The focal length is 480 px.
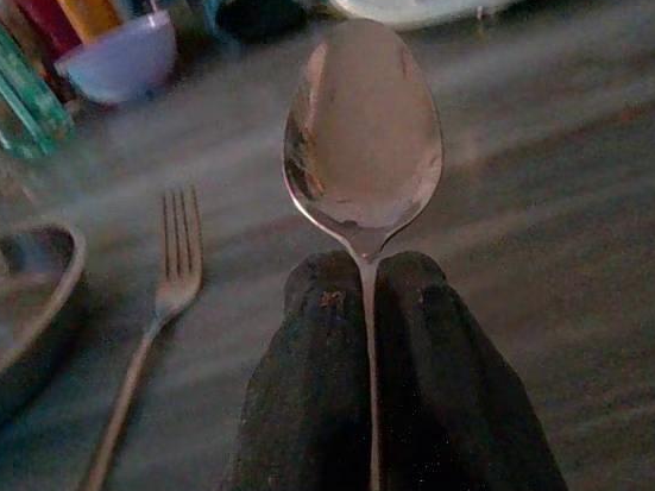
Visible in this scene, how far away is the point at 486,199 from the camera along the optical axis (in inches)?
7.47

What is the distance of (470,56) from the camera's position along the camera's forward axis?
31.1 centimetres

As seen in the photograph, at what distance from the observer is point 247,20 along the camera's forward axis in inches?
21.36

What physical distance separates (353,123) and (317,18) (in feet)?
1.562

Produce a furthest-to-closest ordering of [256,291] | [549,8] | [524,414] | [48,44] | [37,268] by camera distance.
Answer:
[48,44] > [549,8] > [37,268] > [256,291] > [524,414]

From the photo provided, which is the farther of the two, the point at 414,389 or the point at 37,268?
the point at 37,268

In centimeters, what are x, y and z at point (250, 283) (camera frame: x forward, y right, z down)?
(19.8, -3.2, 1.5)

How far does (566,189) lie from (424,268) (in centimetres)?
11.3

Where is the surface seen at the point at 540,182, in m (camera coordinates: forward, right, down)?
(0.187, 0.082, -0.024)

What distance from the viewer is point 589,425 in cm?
11.2

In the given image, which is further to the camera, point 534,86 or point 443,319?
point 534,86

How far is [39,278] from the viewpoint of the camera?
0.234 metres

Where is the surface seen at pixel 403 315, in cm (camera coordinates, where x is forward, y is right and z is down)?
(7.5, 1.2, 1.1)

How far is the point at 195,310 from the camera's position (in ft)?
0.641

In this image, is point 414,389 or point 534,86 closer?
point 414,389

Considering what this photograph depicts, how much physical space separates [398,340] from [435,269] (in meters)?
0.025

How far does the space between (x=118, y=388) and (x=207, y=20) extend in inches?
21.84

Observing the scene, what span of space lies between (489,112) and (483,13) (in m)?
0.156

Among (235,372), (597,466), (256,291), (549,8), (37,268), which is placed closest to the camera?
(597,466)

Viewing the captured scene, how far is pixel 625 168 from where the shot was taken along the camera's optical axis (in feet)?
0.581

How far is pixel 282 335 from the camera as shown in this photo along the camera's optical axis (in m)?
0.073

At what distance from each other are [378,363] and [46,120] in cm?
53.1

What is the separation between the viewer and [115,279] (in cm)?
23.4
